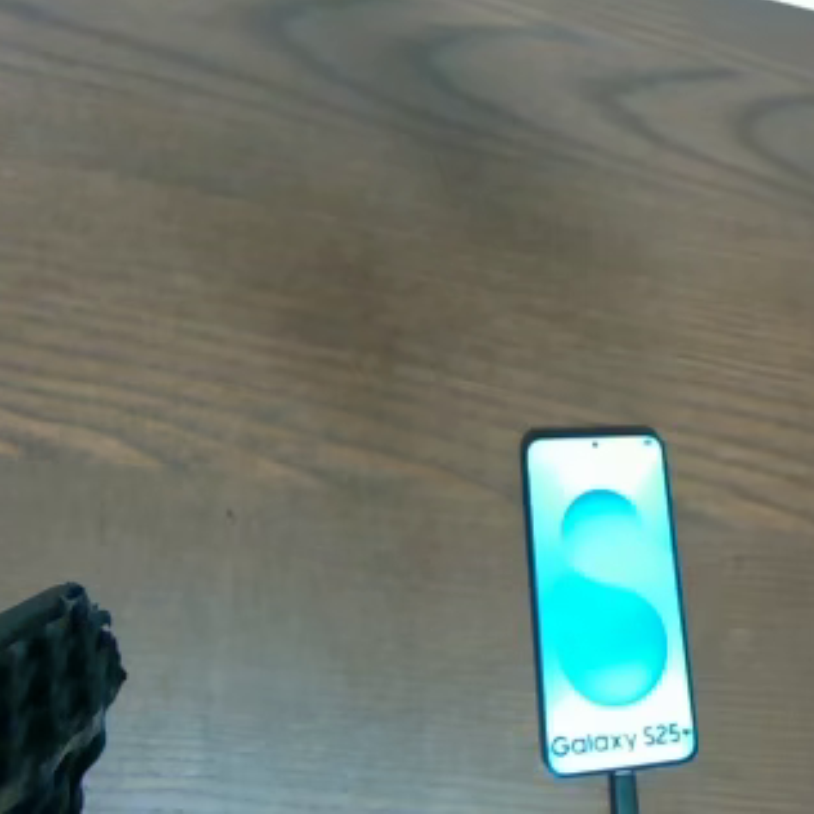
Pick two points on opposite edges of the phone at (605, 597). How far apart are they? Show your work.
Real size ≈ 7.7 cm
Edge pixels: (532, 603), (681, 592)
Size in pixels = √((681 - 532)² + (603 - 592)²) = 149 px
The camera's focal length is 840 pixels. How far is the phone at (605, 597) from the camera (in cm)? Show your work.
Depth = focal length · real size / size in pixels = 840 · 7.7 / 149 = 43.4 cm
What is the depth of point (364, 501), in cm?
40.1
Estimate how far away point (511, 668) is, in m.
0.394
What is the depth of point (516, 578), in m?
0.407
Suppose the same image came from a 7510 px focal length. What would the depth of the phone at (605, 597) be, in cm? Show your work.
Depth = focal length · real size / size in pixels = 7510 · 7.7 / 149 = 388.1 cm
